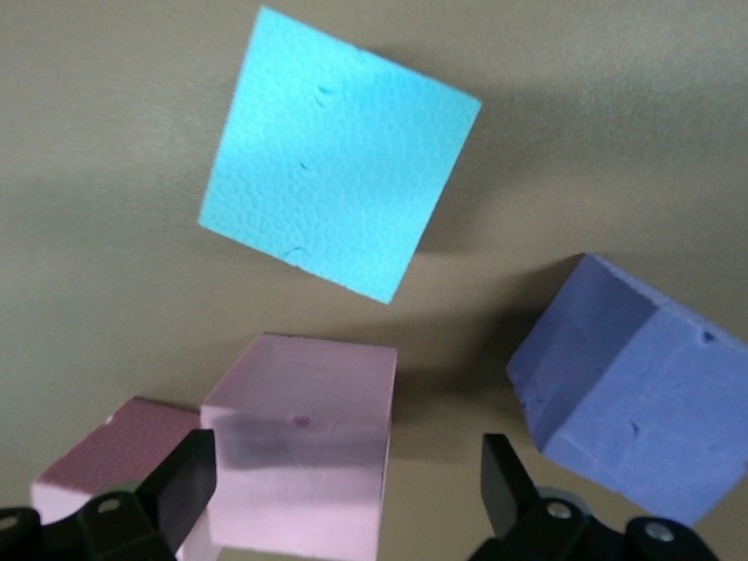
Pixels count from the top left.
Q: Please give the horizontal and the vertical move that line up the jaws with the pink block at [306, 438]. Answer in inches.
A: 0.5 left and 0.5 up
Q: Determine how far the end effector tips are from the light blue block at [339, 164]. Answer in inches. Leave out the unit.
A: 4.1
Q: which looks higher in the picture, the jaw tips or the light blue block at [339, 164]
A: the light blue block at [339, 164]
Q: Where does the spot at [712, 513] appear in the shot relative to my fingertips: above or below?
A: below
